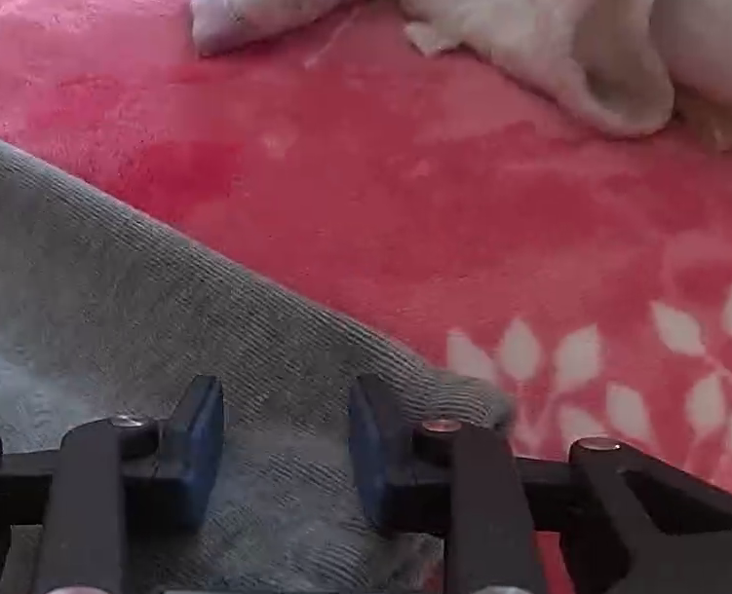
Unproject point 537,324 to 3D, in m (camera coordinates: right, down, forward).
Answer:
(0.047, 0.008, 0.195)

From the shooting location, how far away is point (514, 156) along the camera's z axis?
25.0 centimetres

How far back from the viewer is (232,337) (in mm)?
151

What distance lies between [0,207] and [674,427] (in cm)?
18.3

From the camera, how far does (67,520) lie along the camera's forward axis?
0.070 m

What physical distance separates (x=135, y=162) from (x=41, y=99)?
0.073m

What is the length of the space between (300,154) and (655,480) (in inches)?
7.45

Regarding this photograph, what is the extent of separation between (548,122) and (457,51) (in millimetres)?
68

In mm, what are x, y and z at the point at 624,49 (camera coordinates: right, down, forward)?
(99, -91, 250)

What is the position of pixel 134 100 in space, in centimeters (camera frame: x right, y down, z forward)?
(-9.2, -7.8, 27.2)

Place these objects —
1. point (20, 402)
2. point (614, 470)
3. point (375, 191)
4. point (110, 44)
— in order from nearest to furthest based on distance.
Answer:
point (614, 470) → point (20, 402) → point (375, 191) → point (110, 44)

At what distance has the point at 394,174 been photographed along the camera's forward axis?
0.241 m

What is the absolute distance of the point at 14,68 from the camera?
0.295 m

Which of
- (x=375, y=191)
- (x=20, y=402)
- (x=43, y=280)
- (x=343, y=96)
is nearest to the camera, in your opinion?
(x=20, y=402)

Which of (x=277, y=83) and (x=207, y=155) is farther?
(x=277, y=83)

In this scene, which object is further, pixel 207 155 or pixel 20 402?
pixel 207 155

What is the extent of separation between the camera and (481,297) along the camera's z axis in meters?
0.202

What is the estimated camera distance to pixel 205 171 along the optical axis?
23.8 centimetres

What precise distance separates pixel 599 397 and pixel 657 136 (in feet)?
0.443

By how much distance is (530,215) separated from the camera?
0.228 metres

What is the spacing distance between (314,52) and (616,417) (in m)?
0.207

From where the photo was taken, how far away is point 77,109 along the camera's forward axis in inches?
10.48

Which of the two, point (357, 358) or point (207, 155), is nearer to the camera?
point (357, 358)
